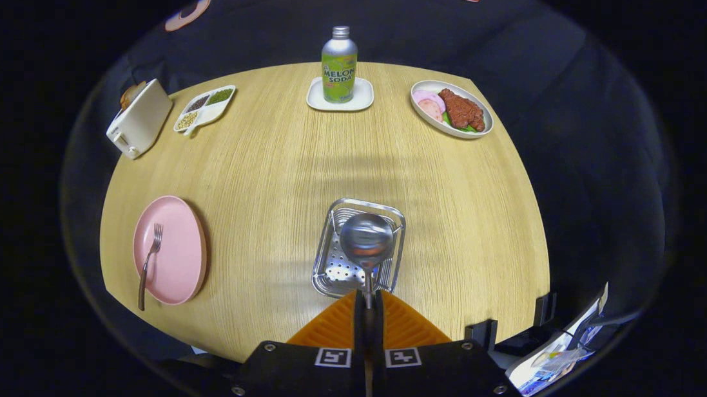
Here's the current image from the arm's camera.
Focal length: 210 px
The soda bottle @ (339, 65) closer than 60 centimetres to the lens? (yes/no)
Yes.

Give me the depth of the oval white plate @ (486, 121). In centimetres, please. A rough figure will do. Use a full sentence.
In this image, the depth of the oval white plate @ (486, 121) is roughly 38 centimetres.

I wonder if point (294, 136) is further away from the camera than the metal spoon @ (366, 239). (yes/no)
Yes.

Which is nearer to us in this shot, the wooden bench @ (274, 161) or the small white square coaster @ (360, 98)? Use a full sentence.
Depth-wise, of the wooden bench @ (274, 161) and the small white square coaster @ (360, 98), the nearer is the wooden bench.

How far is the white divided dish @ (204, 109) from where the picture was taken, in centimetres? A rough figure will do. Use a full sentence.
The z-distance from the camera to the white divided dish @ (204, 109) is 37 centimetres.

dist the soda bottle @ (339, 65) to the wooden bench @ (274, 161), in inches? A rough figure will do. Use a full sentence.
The 3D distance between the soda bottle @ (339, 65) and the wooden bench @ (274, 161) comes to 9 inches.

